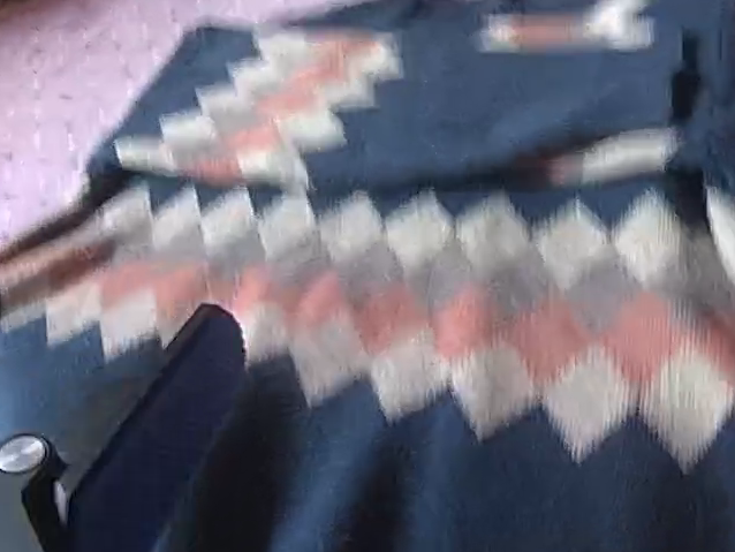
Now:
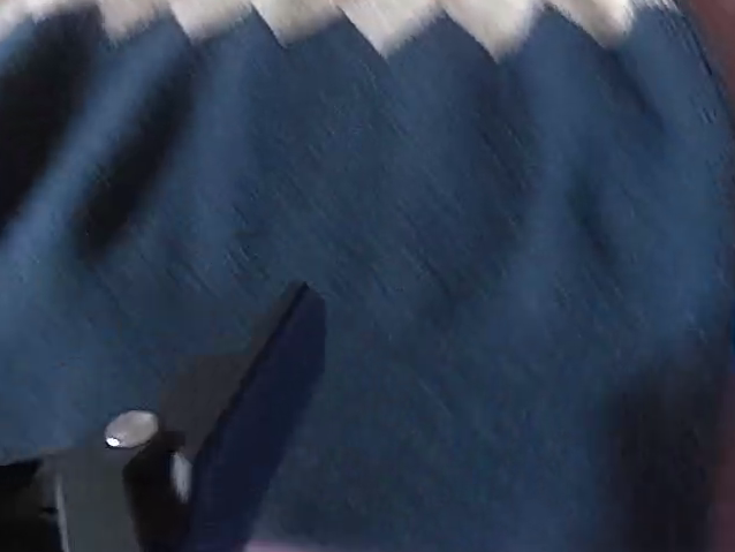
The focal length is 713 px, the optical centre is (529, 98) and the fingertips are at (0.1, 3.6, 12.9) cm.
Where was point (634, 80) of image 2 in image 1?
out of view
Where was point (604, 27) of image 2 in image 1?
out of view
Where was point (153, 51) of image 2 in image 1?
[353, 427]
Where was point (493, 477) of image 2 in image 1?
out of view
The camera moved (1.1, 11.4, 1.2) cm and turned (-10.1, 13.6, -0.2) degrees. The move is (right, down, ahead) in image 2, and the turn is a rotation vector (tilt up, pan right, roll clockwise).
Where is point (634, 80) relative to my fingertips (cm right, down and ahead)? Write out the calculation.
Same point in image 1: out of view, so can't triangulate
Depth ≈ 24.6 cm
Right of the camera = (x - centre x) · depth / focal length = (634 - 529) · 24.6 / 713 = 3.6 cm
Down from the camera = (y - centre y) · depth / focal length = (80 - 98) · 24.6 / 713 = -0.6 cm
From the fingertips = (right, down, depth) - fingertips = (3.6, -0.6, 24.6) - (0.1, 3.6, 12.9) = (3.5, -4.2, 11.7) cm
Is that point where the fingertips would close? no
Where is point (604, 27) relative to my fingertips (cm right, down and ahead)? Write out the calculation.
Same point in image 1: out of view, so can't triangulate
Depth ≈ 26.7 cm
Right of the camera = (x - centre x) · depth / focal length = (604 - 529) · 26.7 / 713 = 2.8 cm
Down from the camera = (y - centre y) · depth / focal length = (27 - 98) · 26.7 / 713 = -2.7 cm
From the fingertips = (right, down, depth) - fingertips = (2.8, -2.7, 26.7) - (0.1, 3.6, 12.9) = (2.7, -6.3, 13.8) cm
Is that point where the fingertips would close? no
